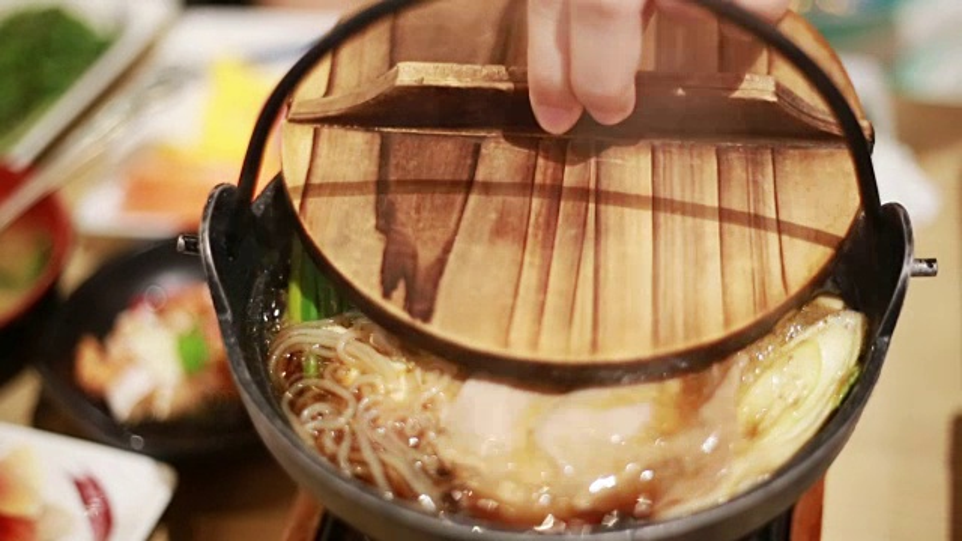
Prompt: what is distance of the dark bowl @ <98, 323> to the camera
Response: ~609 millimeters

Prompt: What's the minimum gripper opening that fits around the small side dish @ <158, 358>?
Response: ~62 millimeters

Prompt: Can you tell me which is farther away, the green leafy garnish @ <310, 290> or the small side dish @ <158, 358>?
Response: the small side dish

